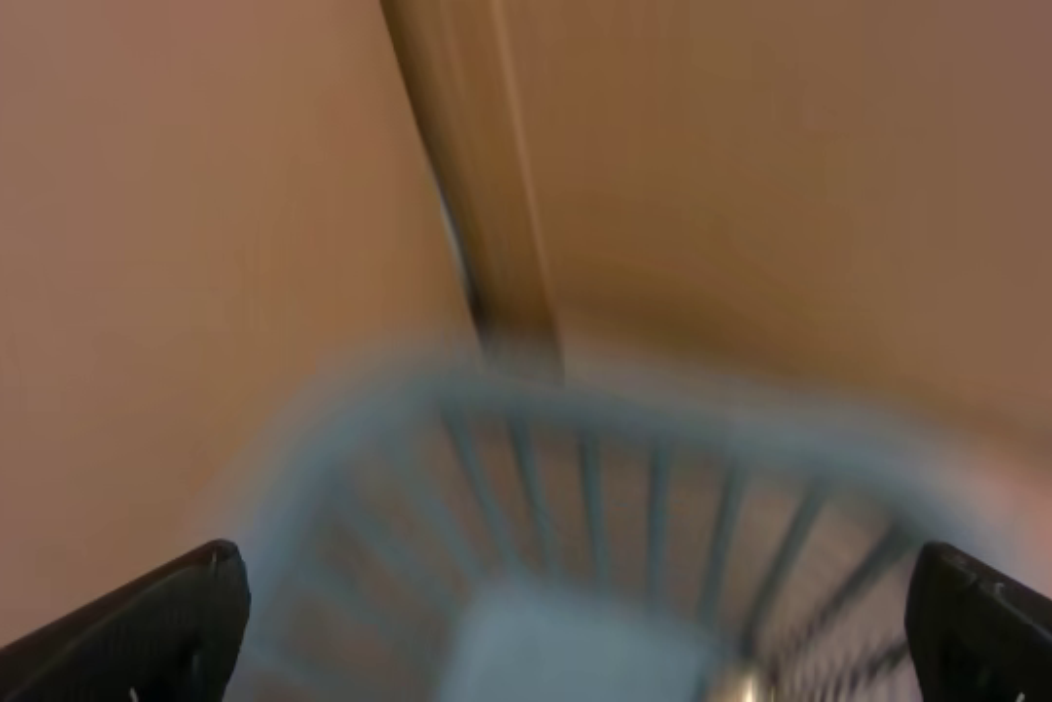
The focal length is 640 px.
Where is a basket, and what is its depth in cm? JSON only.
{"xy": [528, 539], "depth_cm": 41.8}
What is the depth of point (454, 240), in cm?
64.2
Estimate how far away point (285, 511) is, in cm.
27.3
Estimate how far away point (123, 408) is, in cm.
32.5
